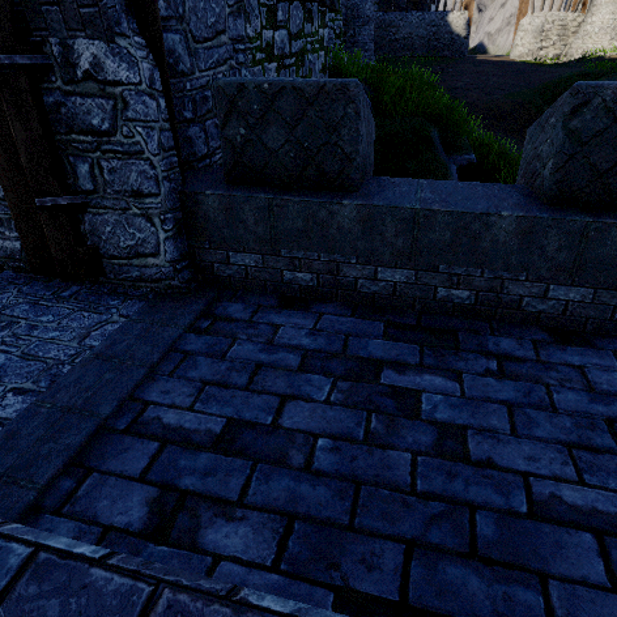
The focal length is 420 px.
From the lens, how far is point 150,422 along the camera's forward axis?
3007 millimetres

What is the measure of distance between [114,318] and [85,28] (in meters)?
2.43

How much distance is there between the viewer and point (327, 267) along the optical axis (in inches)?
160

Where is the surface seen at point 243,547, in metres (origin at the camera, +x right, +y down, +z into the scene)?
(-0.33, 1.20, 2.29)

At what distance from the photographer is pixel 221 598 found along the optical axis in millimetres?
1152

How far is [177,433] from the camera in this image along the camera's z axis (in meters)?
2.93

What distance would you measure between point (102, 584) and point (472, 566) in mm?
1741

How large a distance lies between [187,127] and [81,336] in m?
2.36

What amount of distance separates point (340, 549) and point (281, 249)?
8.51ft

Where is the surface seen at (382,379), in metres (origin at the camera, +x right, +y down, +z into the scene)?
(0.58, 0.53, 3.28)

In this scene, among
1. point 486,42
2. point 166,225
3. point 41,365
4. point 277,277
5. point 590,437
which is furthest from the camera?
point 486,42

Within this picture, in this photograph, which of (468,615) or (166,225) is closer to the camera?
(468,615)

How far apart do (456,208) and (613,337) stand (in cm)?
182

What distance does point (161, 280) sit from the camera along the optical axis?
14.0 ft

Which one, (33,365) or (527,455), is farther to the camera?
(33,365)

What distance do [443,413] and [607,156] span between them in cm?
243

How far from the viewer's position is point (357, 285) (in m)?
4.08

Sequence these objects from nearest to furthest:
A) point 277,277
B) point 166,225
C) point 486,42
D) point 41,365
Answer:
point 41,365
point 166,225
point 277,277
point 486,42

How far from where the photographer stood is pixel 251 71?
5.66 meters

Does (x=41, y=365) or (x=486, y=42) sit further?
(x=486, y=42)

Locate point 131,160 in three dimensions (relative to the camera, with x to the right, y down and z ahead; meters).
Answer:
(-1.56, -1.32, 3.62)

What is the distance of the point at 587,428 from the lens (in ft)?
9.26

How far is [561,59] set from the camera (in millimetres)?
28247
